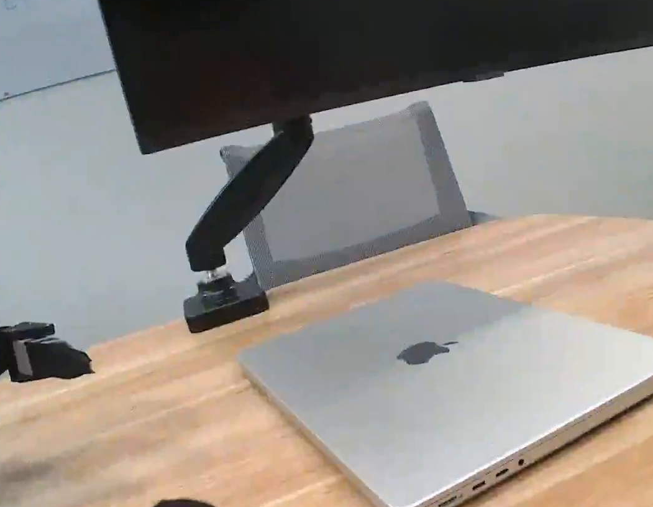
### Range to the ports @ (486, 482), in centimetres?
About 28.6 cm.

### Does the camera see the surface at (380, 158) at a greater distance than the surface at (174, 459)?
Yep.

### I'd like the distance from the camera to the surface at (133, 506). Answer in centimetres.
About 36.9 cm.

### So which is further, the surface at (647, 177) or the surface at (177, 58)?
The surface at (647, 177).

### dist the ports @ (486, 482) to the surface at (133, 506), in centimetres?
About 22.6 cm.

### Based on this photo, what's the distance between the surface at (177, 58) and the surface at (651, 53), in centimetres?
About 244.5 cm.

### The surface at (522, 133) from the surface at (380, 158), distance, in centimetres?
About 120.7 cm.

